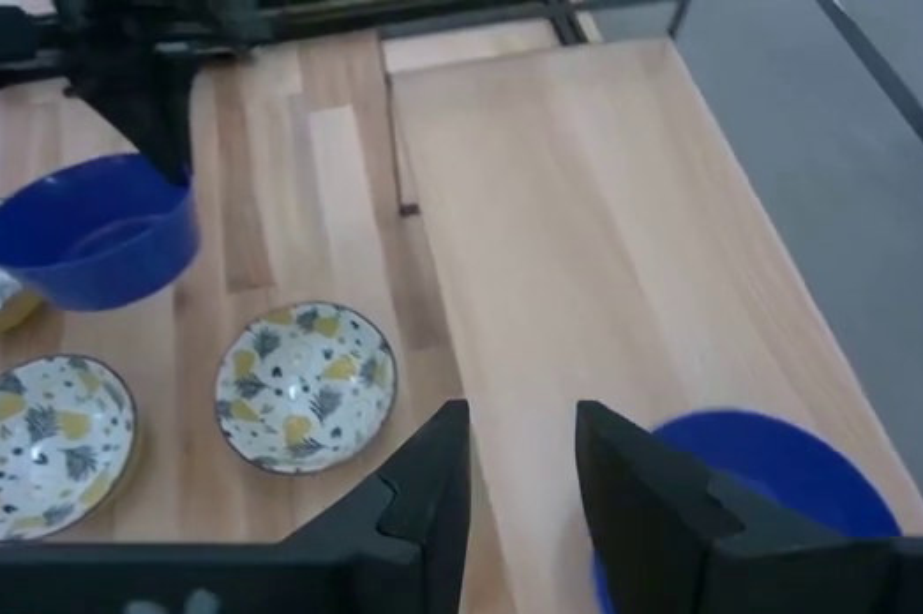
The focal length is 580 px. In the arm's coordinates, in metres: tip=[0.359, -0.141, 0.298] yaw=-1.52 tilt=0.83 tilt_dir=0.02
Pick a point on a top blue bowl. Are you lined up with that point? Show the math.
Top blue bowl: at (90, 235)
Where the gripper would land if lowered vertically: (477, 527)
Gap right in the picture ≈ -0.254 m
Gap up in the picture ≈ 0.185 m
Picture right, in the arm's axes = (cos(yaw), sin(yaw)) = (cos(-1.52), sin(-1.52)) = (0.051, -0.999)
Picture up, in the arm's axes = (-sin(yaw), cos(yaw)) = (0.999, 0.051)
Move = gap right × picture right + gap up × picture up = -0.254 × (0.051, -0.999) + 0.185 × (0.999, 0.051) = (0.172, 0.263) m
New position = tip + move = (0.359, -0.141) + (0.172, 0.263) = (0.531, 0.122) m
Length of the move = √(0.172² + 0.263²) = 0.314 m
Lined up (within 0.02 m)? 0.314 ≥ 0.02, so no
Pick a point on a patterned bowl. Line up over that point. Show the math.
Patterned bowl: at (39, 440)
Where the gripper would land if lowered vertically: (477, 527)
Gap right in the picture ≈ -0.303 m
Gap up in the picture ≈ 0.070 m
Picture right, in the arm's axes = (cos(yaw), sin(yaw)) = (cos(-1.52), sin(-1.52)) = (0.051, -0.999)
Picture up, in the arm's axes = (-sin(yaw), cos(yaw)) = (0.999, 0.051)
Move = gap right × picture right + gap up × picture up = -0.303 × (0.051, -0.999) + 0.070 × (0.999, 0.051) = (0.054, 0.306) m
New position = tip + move = (0.359, -0.141) + (0.054, 0.306) = (0.413, 0.165) m
Length of the move = √(0.054² + 0.306²) = 0.311 m
Lined up to begin with (within 0.02 m)? 0.311 ≥ 0.02, so no
